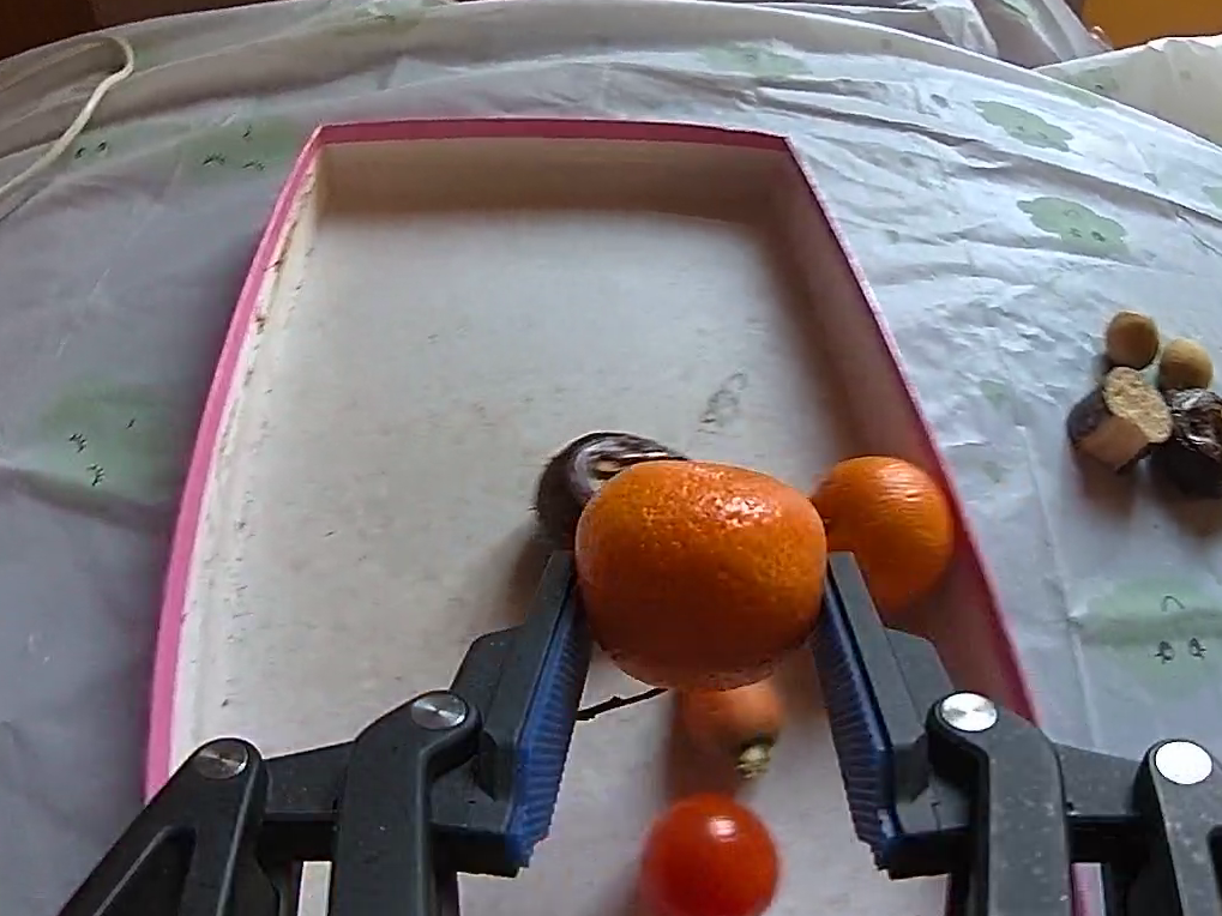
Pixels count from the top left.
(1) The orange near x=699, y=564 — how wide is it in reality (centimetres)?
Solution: 3.6
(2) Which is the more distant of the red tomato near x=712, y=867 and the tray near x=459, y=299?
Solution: tray
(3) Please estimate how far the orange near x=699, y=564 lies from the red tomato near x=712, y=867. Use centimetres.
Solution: 6.9
